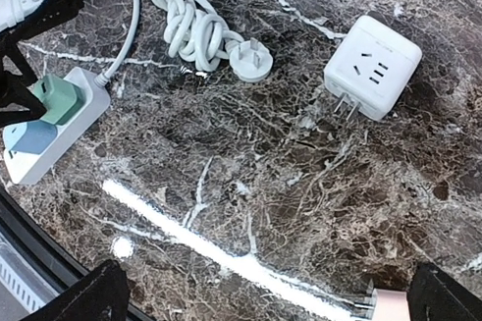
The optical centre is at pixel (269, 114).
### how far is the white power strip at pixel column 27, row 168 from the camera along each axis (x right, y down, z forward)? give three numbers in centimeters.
[-26.7, 5.9, 30.4]

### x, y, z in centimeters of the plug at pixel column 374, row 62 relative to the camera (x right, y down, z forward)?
[7.6, -3.7, 23.2]

